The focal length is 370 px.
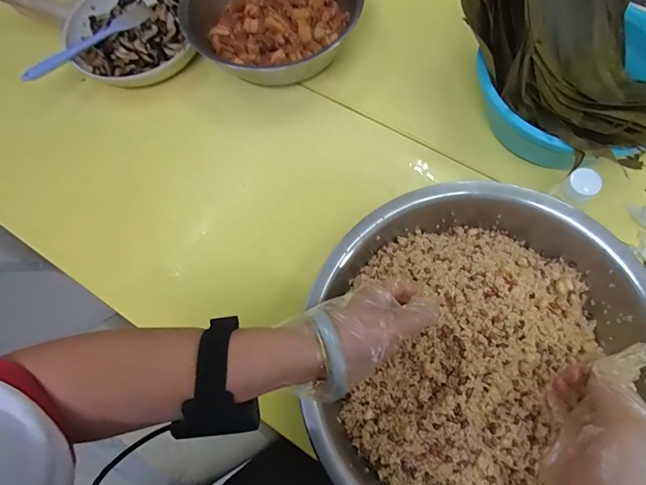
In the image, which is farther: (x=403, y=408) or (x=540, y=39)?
(x=540, y=39)

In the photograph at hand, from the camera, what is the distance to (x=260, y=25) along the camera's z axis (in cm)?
72.3

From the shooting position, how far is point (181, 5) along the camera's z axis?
736 mm

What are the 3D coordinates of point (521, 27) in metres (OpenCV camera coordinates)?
(0.276, -0.297, 0.489)

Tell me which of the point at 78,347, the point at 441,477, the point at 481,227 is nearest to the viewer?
the point at 78,347

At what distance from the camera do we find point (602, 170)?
1.829ft

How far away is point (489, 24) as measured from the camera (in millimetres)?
502

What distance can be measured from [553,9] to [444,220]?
1.169 ft

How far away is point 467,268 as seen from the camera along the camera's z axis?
1.363 ft

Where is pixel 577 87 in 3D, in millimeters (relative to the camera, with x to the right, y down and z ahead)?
(388, -236, 529)

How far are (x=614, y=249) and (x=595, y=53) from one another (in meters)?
0.33

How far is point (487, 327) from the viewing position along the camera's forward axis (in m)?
0.38

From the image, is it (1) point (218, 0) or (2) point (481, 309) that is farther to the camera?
(1) point (218, 0)

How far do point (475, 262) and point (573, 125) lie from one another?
25.4cm

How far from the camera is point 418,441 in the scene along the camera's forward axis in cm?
37.1

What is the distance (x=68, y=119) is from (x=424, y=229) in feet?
3.04

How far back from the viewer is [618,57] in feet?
1.81

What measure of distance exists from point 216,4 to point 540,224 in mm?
732

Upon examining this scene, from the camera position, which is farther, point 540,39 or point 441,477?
point 540,39

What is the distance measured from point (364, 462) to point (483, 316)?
0.21 meters

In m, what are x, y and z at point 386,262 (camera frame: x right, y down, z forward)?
(0.081, 0.025, 0.456)

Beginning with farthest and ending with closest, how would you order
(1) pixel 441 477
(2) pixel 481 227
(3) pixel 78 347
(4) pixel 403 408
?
(2) pixel 481 227 > (4) pixel 403 408 > (1) pixel 441 477 > (3) pixel 78 347

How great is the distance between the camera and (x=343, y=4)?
754mm
